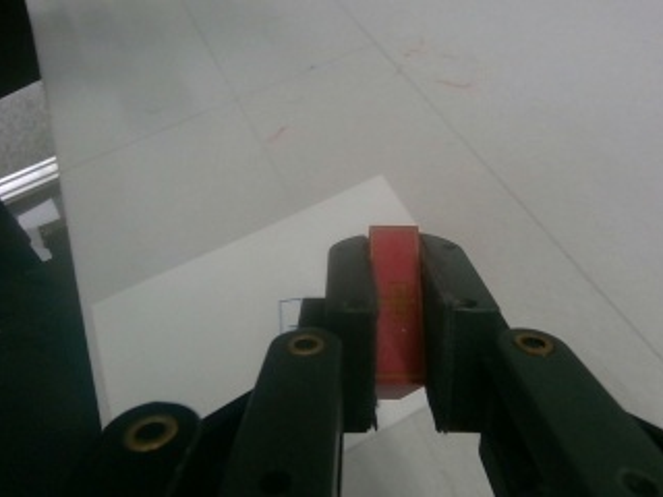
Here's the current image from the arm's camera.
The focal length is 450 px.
how far apart the point at (450,197) and the point at (496,369)
A) 61 cm
B) 7 cm
C) 15 cm
D) 30 cm
C
which one is more distant the point at (531,290) or the point at (278,44)
A) the point at (531,290)
B) the point at (278,44)
B
am i right that the point at (305,25) is further from camera than the point at (143,232)
A) Yes
B) No
A
I'd like the distance from the camera to the point at (450,197).
A) 21 cm
B) 40 cm
A
Ranking the point at (496,369) and the point at (429,21) by distance from the camera, which comes out farther?
A) the point at (429,21)
B) the point at (496,369)
A
What's the spatial distance between the point at (429,21) and the point at (531,290)?
A) 19 cm
B) 10 cm
C) 34 cm
D) 62 cm
A
